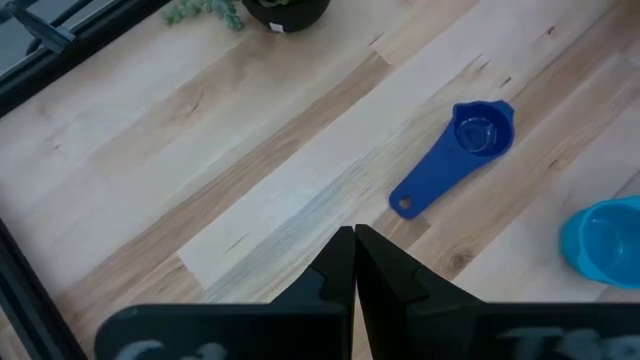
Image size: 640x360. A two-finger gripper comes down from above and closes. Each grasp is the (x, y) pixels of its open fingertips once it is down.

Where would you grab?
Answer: [[422, 138], [487, 181]]

